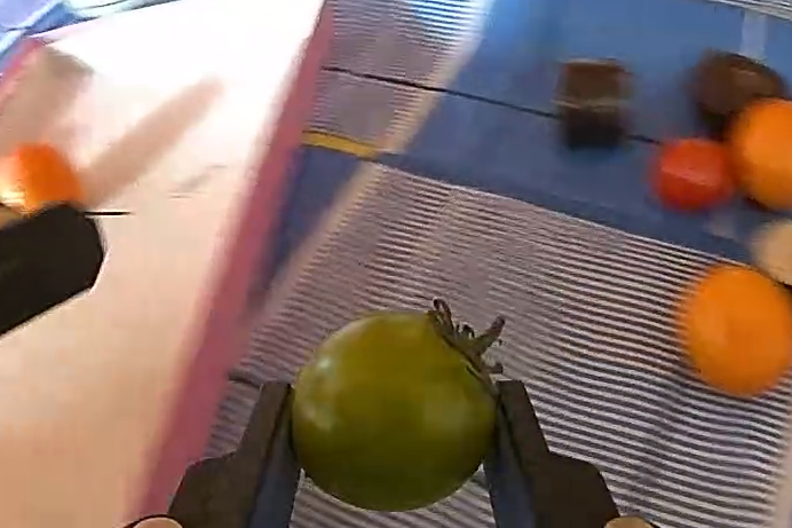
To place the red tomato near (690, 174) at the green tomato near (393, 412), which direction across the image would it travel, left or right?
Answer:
Left
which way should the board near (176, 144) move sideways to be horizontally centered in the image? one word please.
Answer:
Right
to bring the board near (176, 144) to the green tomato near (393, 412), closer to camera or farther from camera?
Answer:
Closer
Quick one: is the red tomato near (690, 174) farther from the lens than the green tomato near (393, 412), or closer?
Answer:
Farther
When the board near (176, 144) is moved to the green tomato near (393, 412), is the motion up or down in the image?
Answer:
Down
